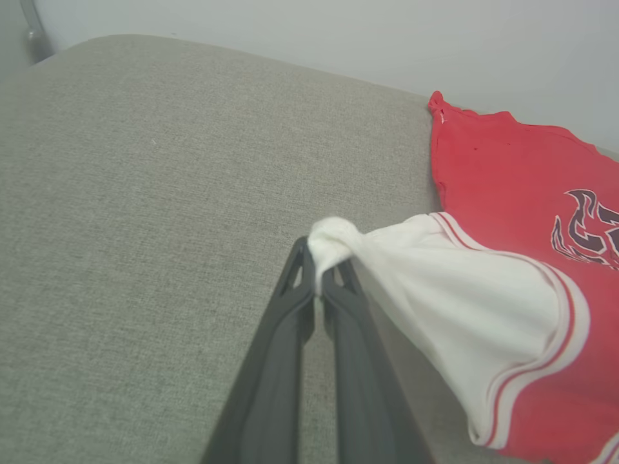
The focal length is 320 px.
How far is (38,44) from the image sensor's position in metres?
0.64

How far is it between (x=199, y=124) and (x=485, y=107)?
582 millimetres

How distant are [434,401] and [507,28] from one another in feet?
2.05

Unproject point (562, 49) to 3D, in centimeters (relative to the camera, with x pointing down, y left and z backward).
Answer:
(-33.2, -45.8, -51.3)

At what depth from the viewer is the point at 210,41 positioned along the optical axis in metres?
0.60

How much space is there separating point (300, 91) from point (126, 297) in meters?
0.29

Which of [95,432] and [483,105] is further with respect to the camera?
[483,105]

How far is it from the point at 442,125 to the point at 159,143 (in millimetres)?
294

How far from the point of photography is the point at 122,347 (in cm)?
17.4

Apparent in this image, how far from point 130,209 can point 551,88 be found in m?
0.73

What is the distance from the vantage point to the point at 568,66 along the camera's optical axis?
0.53 m

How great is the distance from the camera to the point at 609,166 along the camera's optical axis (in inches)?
13.90

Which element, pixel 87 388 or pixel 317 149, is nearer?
pixel 87 388

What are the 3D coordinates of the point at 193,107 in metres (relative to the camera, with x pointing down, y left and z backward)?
(-0.121, 0.112, -0.310)

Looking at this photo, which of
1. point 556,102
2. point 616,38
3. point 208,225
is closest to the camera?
point 208,225

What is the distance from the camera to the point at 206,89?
336mm

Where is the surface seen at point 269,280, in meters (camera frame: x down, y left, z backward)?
(0.031, 0.025, -0.204)

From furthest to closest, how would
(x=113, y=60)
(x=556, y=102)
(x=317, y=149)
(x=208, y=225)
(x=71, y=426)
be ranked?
(x=556, y=102), (x=113, y=60), (x=317, y=149), (x=208, y=225), (x=71, y=426)

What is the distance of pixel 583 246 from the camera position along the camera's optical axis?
0.836 feet

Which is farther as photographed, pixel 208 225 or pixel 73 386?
pixel 208 225

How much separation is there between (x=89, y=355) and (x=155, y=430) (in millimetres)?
52

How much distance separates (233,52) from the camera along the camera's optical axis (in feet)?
1.44

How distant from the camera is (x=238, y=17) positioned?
0.56 metres
